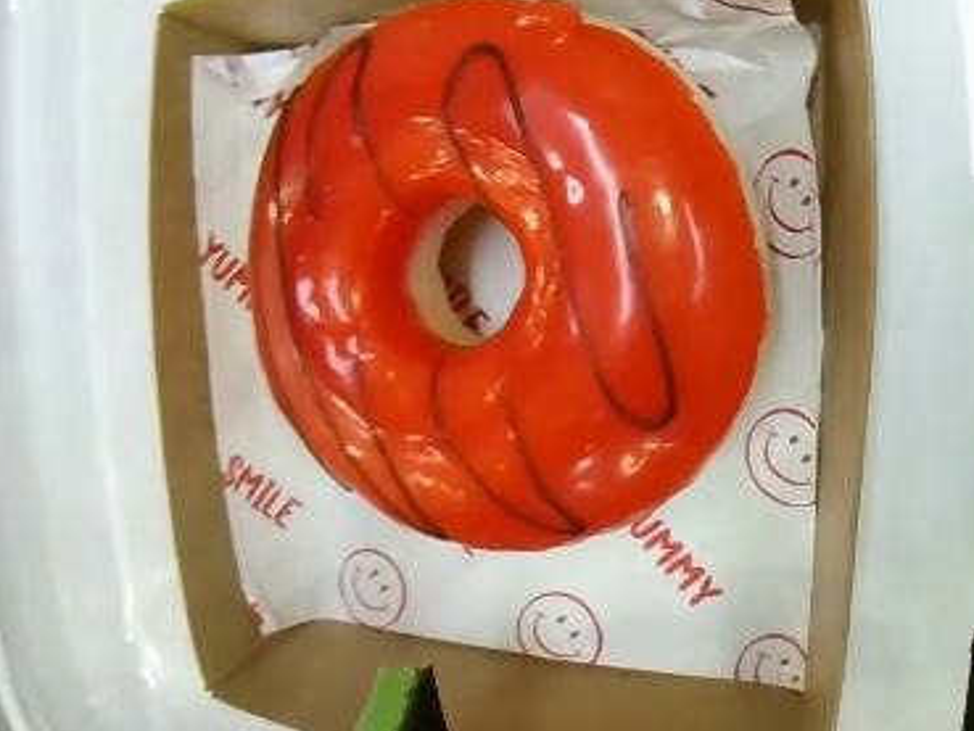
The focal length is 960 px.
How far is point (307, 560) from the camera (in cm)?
20.0
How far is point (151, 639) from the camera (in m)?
0.239
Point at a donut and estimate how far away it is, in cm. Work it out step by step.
Pixel: (534, 436)
Edge pixels: (432, 3), (573, 539)
Apparent size = √((573 − 432)² + (539 − 3)²) = 554 px
Real size ≈ 8.8 cm
Distance from the camera = focal length × real size / apparent size = 960 × 8.8 / 554 = 15.2 cm
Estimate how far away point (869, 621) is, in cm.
17.1
